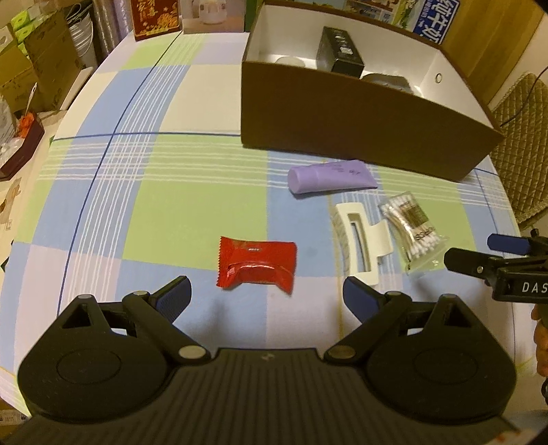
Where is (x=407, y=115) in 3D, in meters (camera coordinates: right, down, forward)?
(0.150, -0.109, 0.228)

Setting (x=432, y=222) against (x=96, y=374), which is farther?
(x=432, y=222)

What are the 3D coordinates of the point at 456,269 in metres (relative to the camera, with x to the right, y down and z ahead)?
(0.150, 0.042, 0.159)

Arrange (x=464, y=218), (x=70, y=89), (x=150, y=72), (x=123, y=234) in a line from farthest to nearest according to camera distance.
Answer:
(x=70, y=89) → (x=150, y=72) → (x=464, y=218) → (x=123, y=234)

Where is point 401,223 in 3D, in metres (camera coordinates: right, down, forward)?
(0.149, 0.006, 0.256)

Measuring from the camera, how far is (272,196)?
0.279 metres

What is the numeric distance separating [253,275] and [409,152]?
0.242 m

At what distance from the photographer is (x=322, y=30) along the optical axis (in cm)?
35.0

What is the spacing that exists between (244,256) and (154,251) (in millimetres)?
94

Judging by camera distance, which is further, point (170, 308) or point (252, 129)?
point (252, 129)

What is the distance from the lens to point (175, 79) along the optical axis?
0.359 metres

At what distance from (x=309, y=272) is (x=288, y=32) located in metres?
0.396

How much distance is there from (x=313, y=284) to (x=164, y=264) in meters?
0.146

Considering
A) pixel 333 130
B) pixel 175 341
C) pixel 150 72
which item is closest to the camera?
pixel 175 341

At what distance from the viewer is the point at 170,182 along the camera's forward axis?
275 mm

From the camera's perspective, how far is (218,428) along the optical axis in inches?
1.41

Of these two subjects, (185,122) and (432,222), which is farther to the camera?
(185,122)

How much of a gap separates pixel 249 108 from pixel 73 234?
245mm

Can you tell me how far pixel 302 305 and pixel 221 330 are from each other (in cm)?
7.8

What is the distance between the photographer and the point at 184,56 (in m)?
0.393

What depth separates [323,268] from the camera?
0.803 feet

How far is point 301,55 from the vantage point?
405mm

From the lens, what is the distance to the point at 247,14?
408 millimetres
